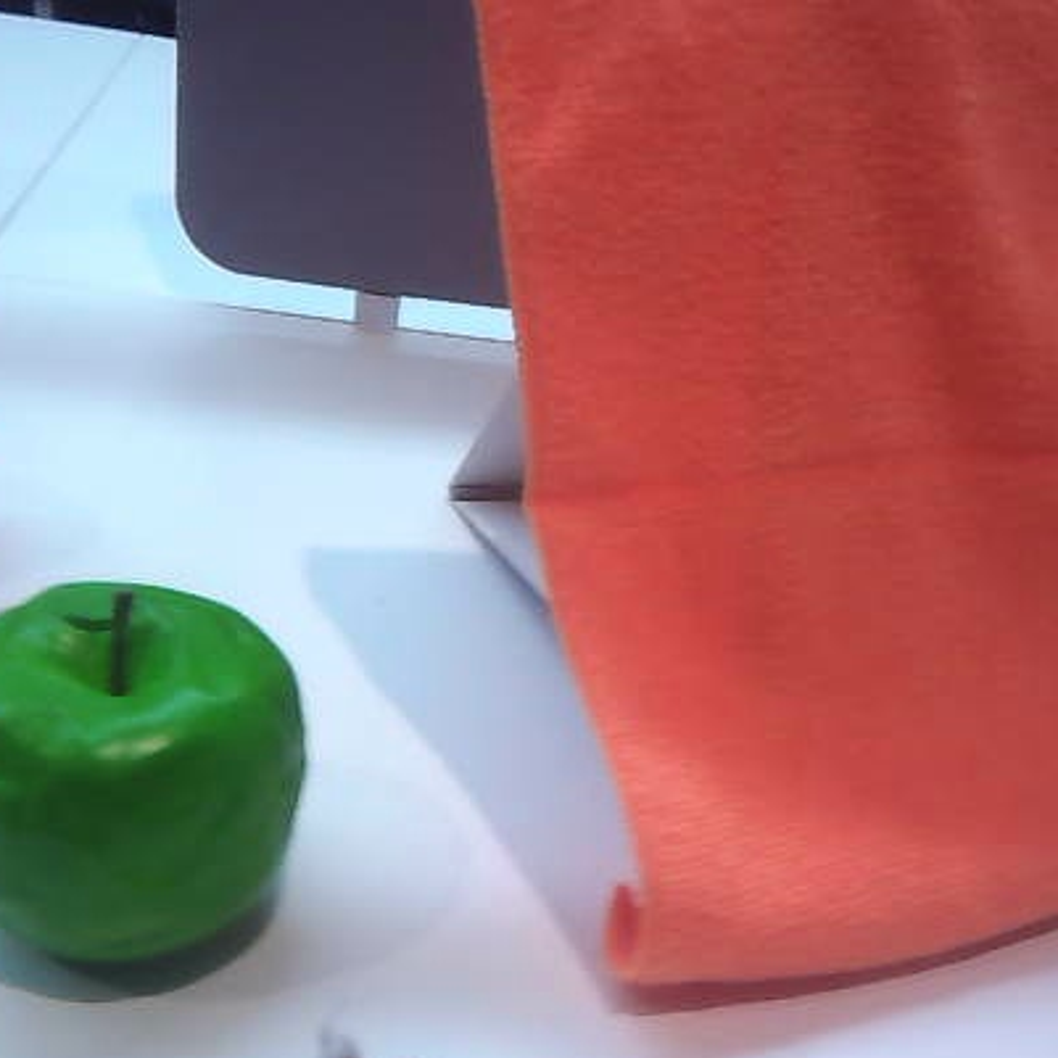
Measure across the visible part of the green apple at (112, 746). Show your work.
Real size ≈ 8.1 cm
Edges: (112, 584), (112, 961)
Apparent size = 961 − 584 = 377 px
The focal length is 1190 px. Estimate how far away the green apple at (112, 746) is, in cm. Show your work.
Distance = focal length × real size ÷ apparent size = 1190 × 8.1 ÷ 377 = 25.6 cm
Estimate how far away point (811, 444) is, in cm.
28.4
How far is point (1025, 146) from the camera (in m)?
0.28
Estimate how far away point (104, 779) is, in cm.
23.1
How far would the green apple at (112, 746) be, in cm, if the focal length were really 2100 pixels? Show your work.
Distance = focal length × real size ÷ apparent size = 2100 × 8.1 ÷ 377 = 45.1 cm
